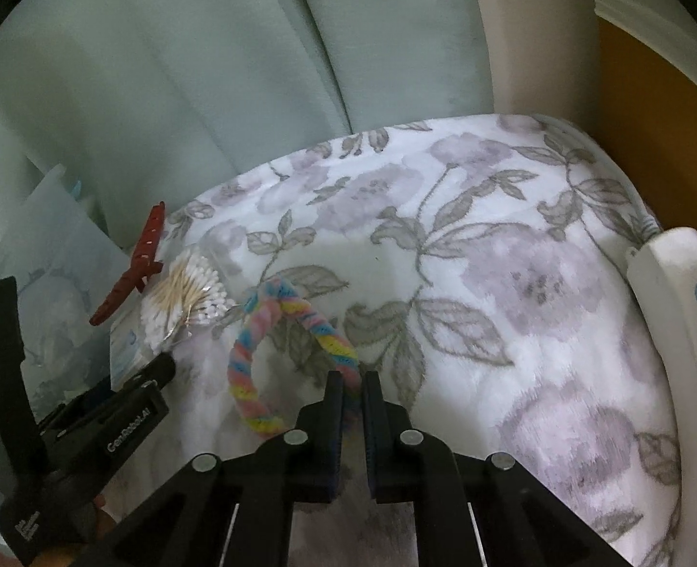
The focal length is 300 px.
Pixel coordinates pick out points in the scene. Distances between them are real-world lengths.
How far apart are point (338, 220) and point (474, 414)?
14.3 centimetres

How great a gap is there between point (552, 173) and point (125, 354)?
1.069ft

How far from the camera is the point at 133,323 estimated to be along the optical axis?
182mm

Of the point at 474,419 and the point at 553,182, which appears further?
the point at 553,182

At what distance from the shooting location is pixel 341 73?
18.0 centimetres

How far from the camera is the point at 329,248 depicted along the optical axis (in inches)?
7.22

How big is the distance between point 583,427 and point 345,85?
25.4cm

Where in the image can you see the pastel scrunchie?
[266, 343]

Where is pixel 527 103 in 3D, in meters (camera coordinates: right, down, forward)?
(0.156, -0.161, 0.189)

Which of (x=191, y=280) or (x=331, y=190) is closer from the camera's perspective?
(x=191, y=280)

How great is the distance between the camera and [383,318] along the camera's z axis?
5.61 inches

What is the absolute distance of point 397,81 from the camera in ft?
0.62

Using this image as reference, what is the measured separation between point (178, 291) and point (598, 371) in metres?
0.24

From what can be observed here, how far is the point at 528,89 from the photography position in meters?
0.18

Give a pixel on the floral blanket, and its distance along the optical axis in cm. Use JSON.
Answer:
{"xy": [512, 261], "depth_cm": 13.2}

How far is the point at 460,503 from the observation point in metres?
0.05

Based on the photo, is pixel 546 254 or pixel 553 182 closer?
pixel 546 254

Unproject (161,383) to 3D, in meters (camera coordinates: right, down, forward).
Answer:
(-0.120, 0.063, 0.155)

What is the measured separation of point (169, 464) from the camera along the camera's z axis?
0.450ft
